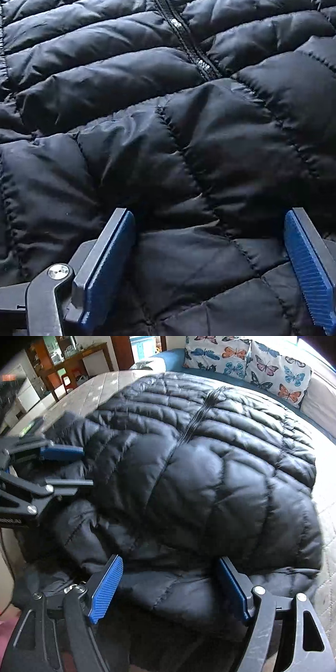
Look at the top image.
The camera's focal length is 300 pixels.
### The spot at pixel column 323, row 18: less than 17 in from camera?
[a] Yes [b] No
[a] Yes

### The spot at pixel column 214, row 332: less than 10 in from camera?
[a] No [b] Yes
[b] Yes

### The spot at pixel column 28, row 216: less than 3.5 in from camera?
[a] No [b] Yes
[a] No

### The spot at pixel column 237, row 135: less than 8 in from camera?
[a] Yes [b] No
[a] Yes

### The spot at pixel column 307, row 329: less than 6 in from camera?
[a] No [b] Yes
[b] Yes

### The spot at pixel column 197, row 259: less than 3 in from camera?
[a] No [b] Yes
[a] No

